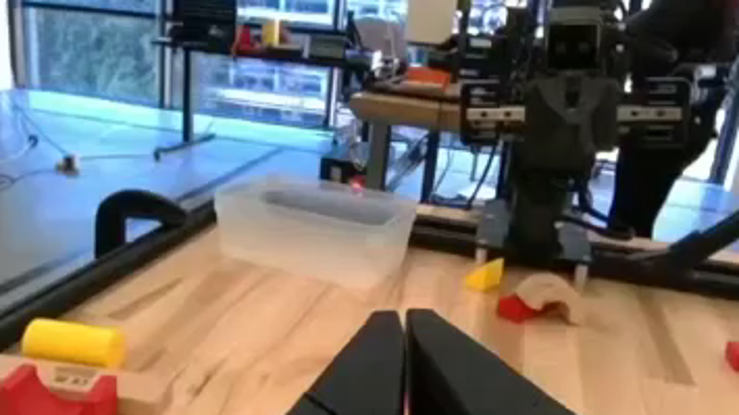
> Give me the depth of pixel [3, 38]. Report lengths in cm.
525.5 cm
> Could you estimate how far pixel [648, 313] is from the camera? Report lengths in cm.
65.5 cm
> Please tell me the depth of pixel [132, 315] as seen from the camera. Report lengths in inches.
21.3 in
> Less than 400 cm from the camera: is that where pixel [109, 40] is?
No
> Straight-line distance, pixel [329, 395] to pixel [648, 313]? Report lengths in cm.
64.6 cm
